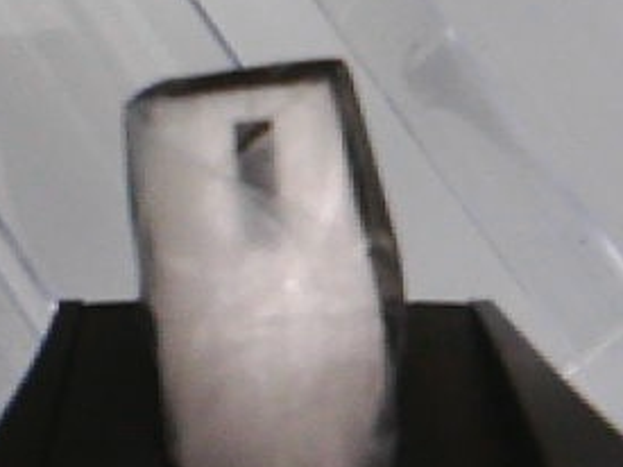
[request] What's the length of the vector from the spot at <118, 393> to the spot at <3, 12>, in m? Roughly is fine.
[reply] The distance is about 0.22 m.
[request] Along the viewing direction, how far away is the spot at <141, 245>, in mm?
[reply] It's roughly 100 mm from the lens.
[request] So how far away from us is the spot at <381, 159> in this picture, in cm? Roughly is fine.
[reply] It's roughly 32 cm from the lens.
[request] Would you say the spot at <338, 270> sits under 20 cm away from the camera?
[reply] yes
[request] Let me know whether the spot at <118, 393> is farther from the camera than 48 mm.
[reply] yes
